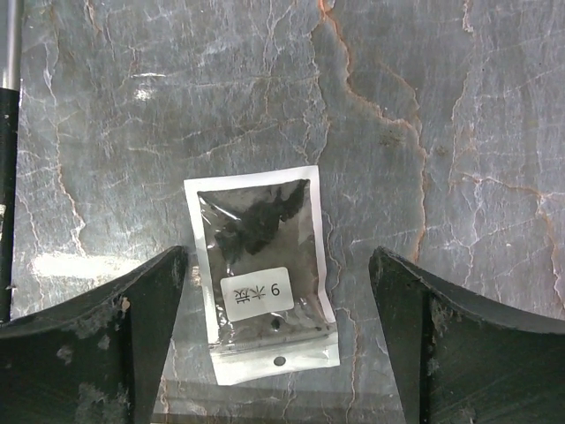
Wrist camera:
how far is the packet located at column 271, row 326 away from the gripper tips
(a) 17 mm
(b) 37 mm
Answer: (b)
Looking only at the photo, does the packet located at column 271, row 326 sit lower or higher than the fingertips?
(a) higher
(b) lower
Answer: (b)
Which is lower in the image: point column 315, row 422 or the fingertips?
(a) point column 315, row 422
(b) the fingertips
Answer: (a)
